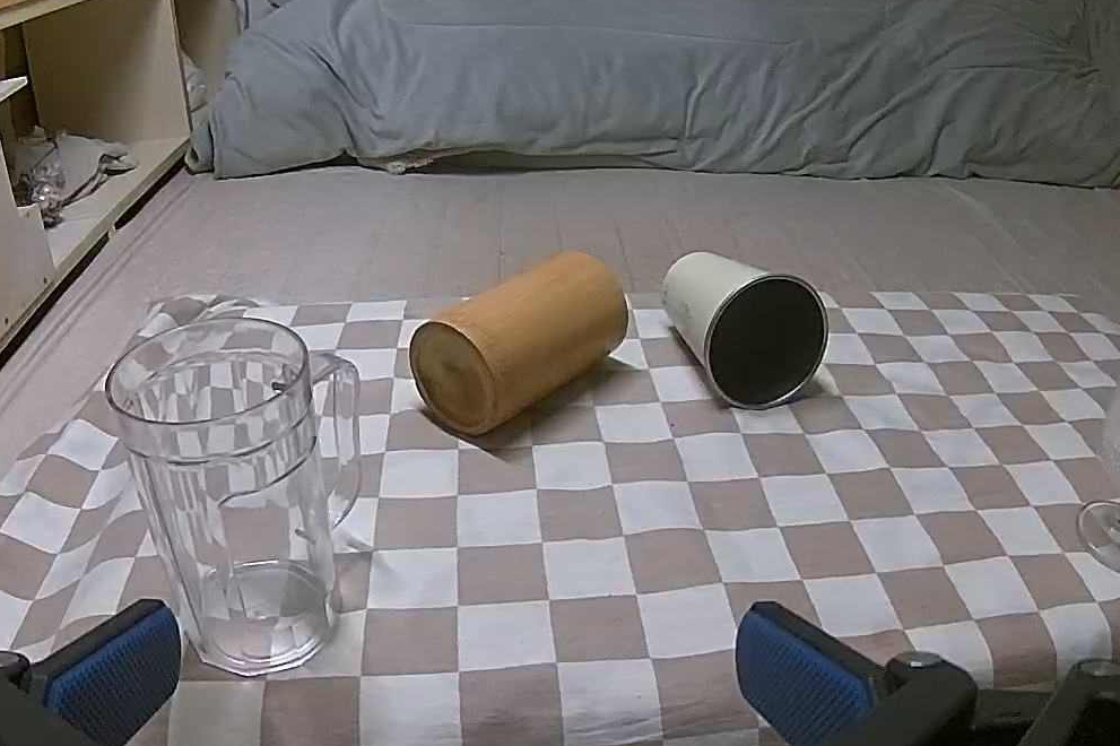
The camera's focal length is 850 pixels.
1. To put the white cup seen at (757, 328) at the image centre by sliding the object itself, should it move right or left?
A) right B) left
B
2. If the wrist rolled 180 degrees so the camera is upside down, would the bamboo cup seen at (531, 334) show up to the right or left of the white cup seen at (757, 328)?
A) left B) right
B
